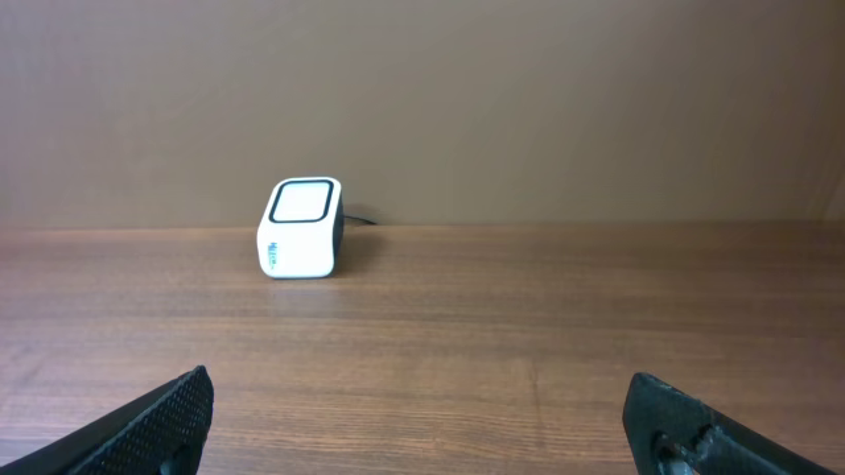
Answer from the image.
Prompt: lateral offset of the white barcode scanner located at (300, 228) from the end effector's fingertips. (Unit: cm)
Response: Seen from the wrist camera, the white barcode scanner located at (300, 228) is offset from the fingertips by 13.9 cm left.

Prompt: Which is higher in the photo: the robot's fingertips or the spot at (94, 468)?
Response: In the photo, the robot's fingertips appear higher than the spot at (94, 468).

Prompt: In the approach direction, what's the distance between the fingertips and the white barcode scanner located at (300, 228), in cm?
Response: The fingertips would draw level with the white barcode scanner located at (300, 228) after a forward move of 38.0 cm.

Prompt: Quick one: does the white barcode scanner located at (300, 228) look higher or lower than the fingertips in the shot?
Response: The white barcode scanner located at (300, 228) is higher in the shot.

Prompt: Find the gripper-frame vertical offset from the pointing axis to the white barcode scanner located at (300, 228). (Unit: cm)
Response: The up/down offset of the white barcode scanner located at (300, 228) from the tool axis, in the gripper frame, is 12.6 cm down.

